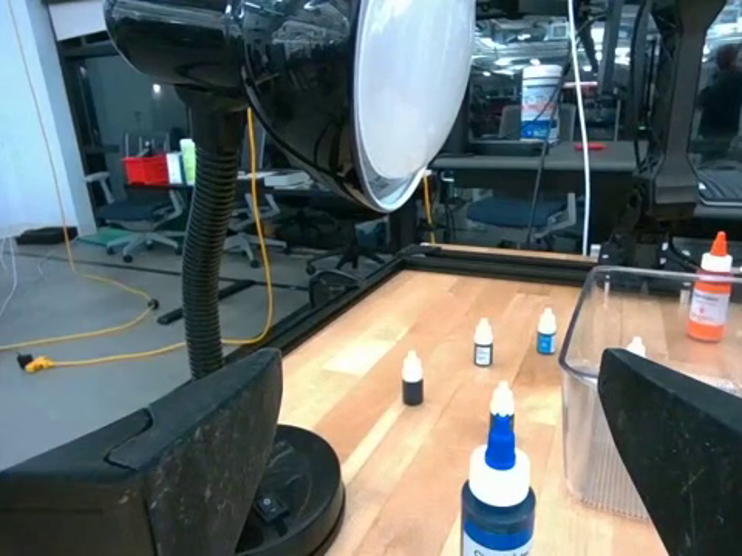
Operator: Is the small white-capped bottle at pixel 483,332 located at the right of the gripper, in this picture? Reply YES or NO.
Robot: YES
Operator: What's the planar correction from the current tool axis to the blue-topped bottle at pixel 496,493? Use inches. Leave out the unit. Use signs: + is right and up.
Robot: [1.2, -4.1]
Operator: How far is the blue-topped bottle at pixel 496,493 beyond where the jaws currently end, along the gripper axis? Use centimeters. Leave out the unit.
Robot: 7.5
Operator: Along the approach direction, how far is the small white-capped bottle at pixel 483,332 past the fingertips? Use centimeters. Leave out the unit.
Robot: 37.3
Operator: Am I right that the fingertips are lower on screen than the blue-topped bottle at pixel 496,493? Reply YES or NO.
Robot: NO
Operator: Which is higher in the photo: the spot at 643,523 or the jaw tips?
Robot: the jaw tips
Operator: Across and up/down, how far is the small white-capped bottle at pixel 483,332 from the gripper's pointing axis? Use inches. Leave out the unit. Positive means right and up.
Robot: [2.9, -6.6]
